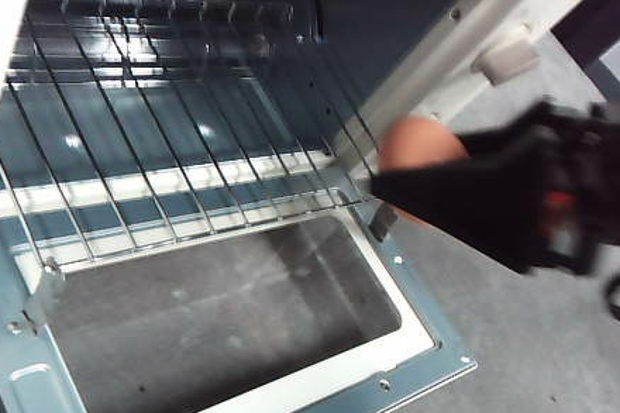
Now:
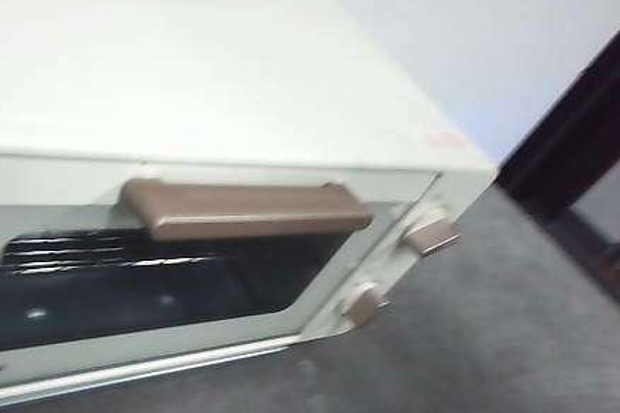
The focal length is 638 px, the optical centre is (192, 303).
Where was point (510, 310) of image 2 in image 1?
hidden
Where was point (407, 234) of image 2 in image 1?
[483, 58]
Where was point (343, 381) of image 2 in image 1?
hidden
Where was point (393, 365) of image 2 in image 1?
hidden
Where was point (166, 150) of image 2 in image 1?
out of view
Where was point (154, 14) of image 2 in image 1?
out of view
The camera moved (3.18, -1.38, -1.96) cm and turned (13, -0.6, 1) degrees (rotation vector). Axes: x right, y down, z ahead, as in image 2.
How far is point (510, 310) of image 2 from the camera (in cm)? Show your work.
In image 1: hidden, so can't triangulate
Depth by eye ≈ 75.3 cm
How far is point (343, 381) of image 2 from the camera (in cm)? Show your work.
In image 1: hidden, so can't triangulate
Depth by eye ≈ 53.8 cm
